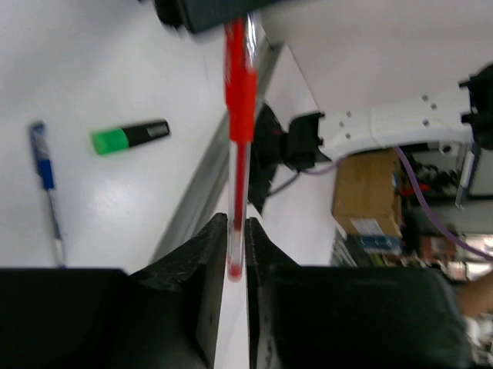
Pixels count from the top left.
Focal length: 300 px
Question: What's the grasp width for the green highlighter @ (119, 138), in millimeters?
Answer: 24mm.

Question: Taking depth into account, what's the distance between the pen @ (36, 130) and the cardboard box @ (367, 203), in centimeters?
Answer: 77.9cm.

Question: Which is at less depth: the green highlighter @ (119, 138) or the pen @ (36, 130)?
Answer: The pen.

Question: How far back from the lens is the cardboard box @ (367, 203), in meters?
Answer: 0.842m.

